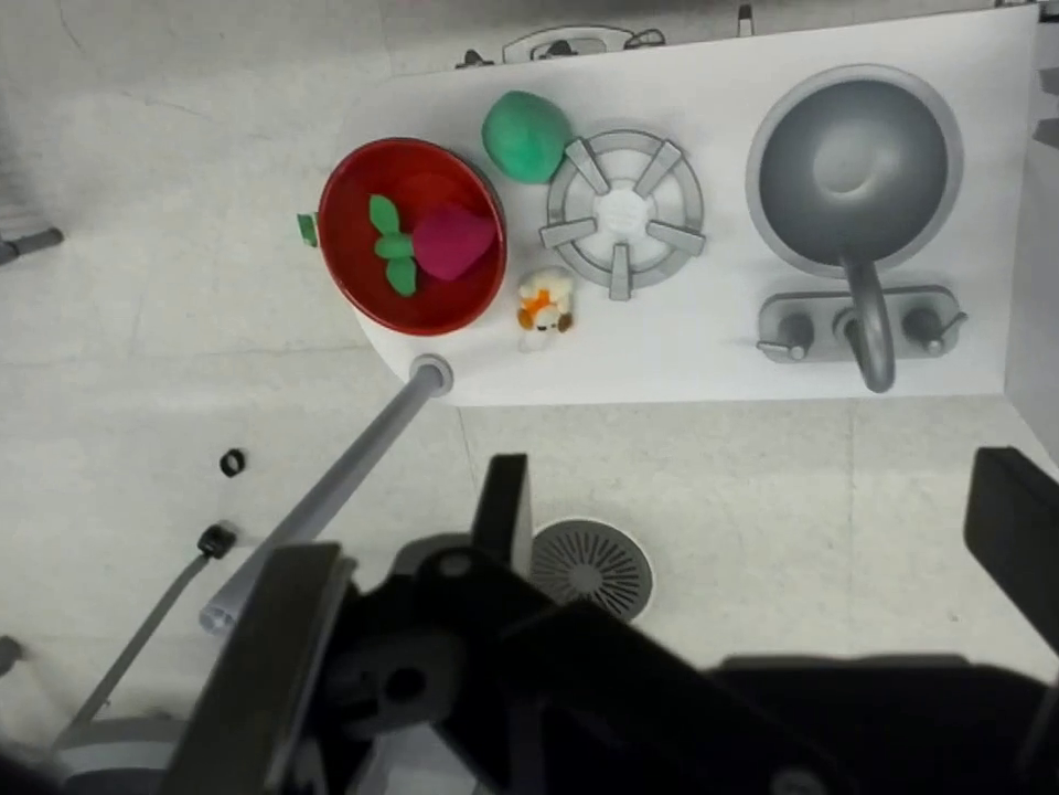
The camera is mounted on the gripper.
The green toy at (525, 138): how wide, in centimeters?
6.7 cm.
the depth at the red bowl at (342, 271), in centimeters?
67.9 cm.
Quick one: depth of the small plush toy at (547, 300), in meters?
0.699 m.
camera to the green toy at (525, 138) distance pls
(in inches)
24.4 in.
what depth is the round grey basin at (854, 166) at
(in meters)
0.638 m.
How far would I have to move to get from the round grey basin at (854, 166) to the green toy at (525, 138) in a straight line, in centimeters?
25.8 cm.
